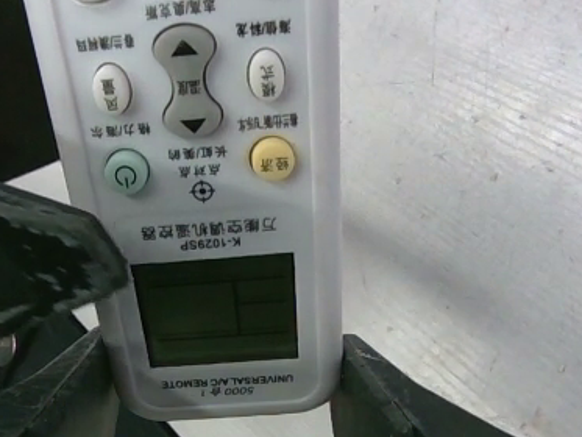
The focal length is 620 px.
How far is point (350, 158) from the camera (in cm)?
27.9
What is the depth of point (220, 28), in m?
0.094
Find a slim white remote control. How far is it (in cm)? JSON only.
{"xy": [183, 13], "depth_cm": 9.3}
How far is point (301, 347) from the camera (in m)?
0.120
